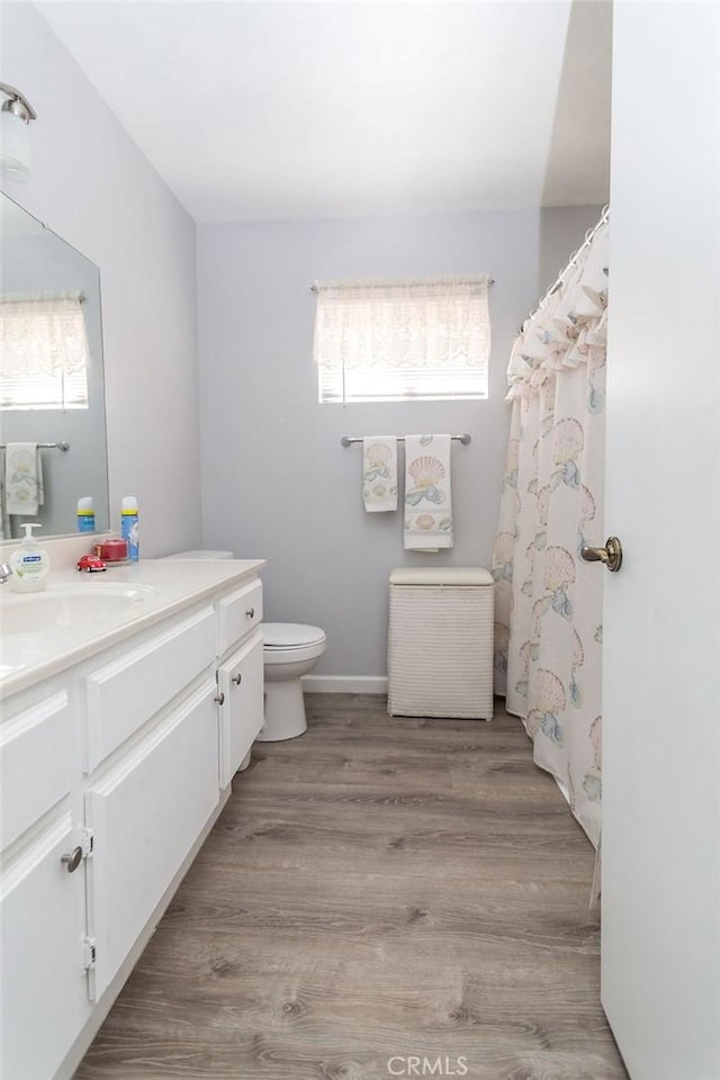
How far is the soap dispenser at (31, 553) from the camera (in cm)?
134.4
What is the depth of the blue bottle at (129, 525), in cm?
194.6
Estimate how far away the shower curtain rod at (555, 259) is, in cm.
172.8
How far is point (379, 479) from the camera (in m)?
2.727
